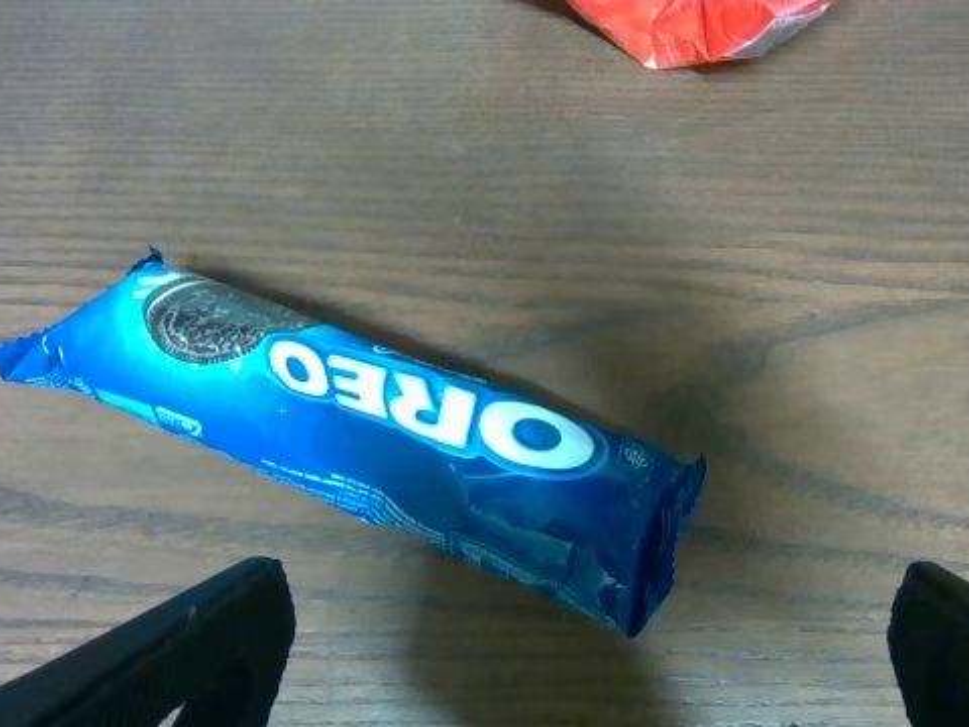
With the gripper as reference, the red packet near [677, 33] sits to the right.
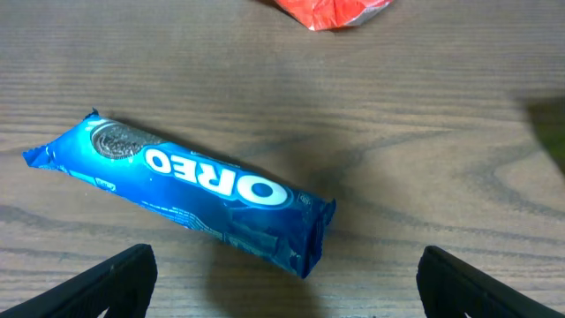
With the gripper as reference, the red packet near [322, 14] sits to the right.
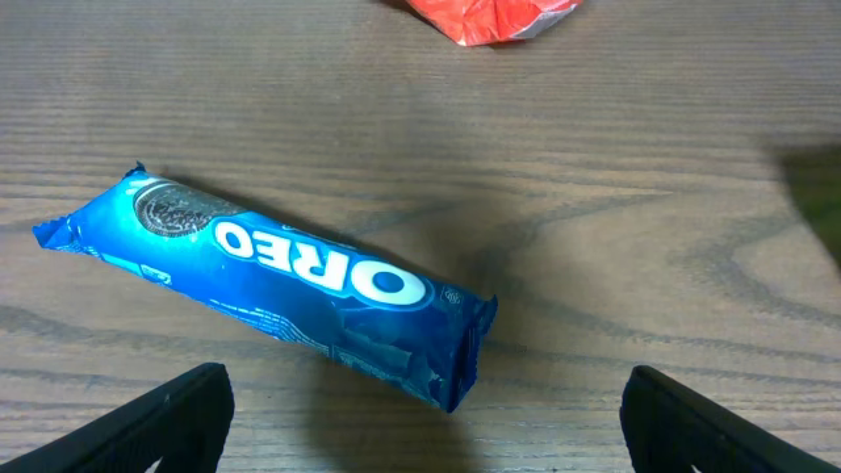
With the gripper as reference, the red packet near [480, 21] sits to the right.
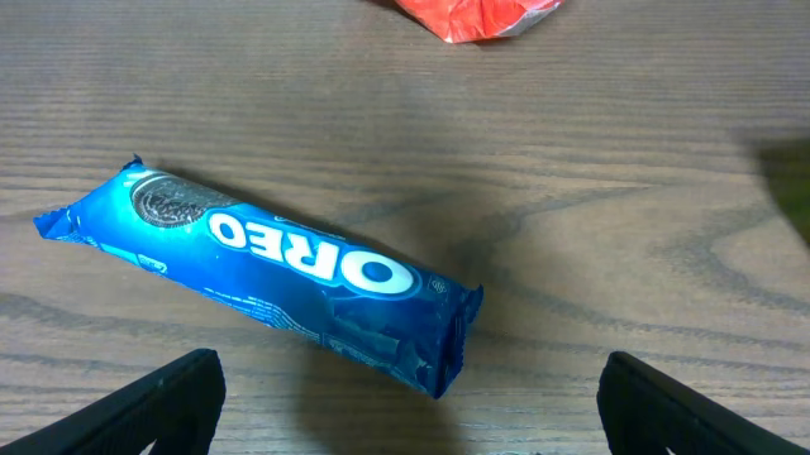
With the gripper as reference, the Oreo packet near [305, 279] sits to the left.
